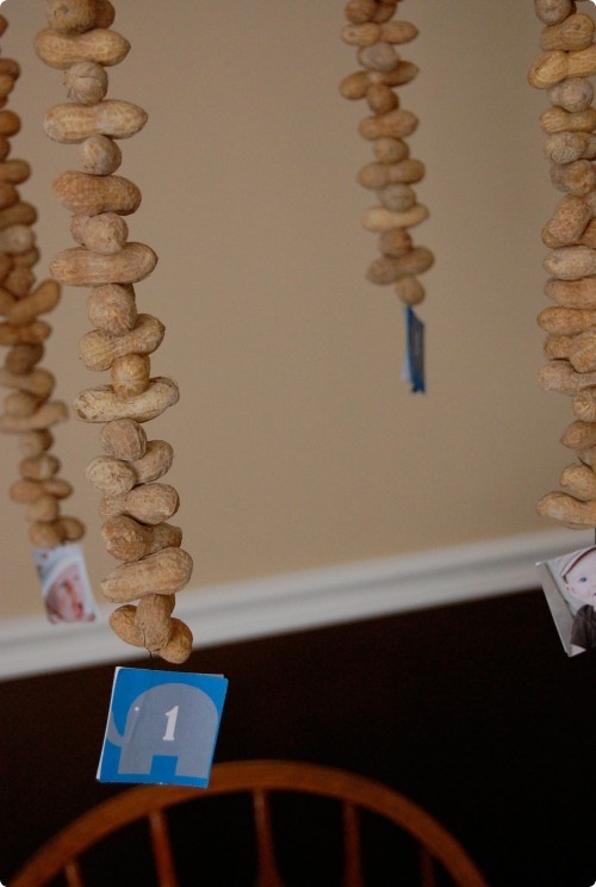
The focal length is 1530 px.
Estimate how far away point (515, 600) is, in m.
1.427
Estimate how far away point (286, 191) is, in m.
1.298
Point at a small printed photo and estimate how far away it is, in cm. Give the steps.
Location: (64, 584)
Edges: (54, 547), (78, 621)
Size in the image = √((78 − 54)² + (621 − 547)²) = 78 px
Actual size ≈ 4.9 cm
Distance from the camera = focal length × actual size ÷ size in the image = 1530 × 4.9 ÷ 78 = 96.1 cm
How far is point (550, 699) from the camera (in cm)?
139.7
